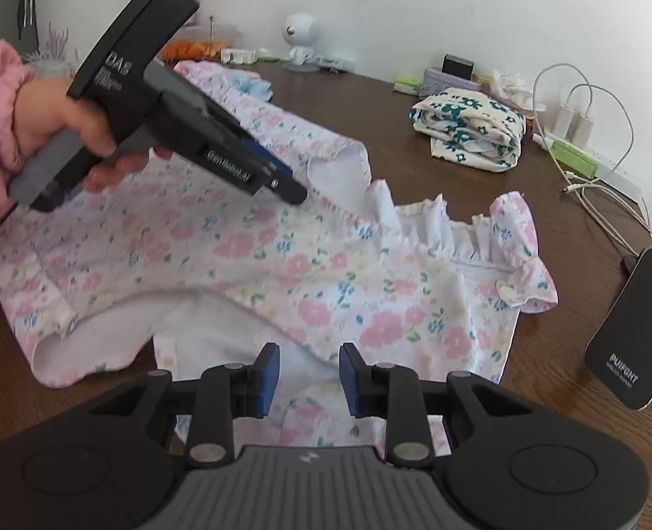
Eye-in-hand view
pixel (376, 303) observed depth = 210 millimeters
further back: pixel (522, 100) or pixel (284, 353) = pixel (522, 100)
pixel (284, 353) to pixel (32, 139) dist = 217 millimeters
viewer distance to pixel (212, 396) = 75 millimeters
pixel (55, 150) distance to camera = 165 millimeters
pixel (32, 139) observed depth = 157 millimeters
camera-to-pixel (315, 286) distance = 216 millimeters
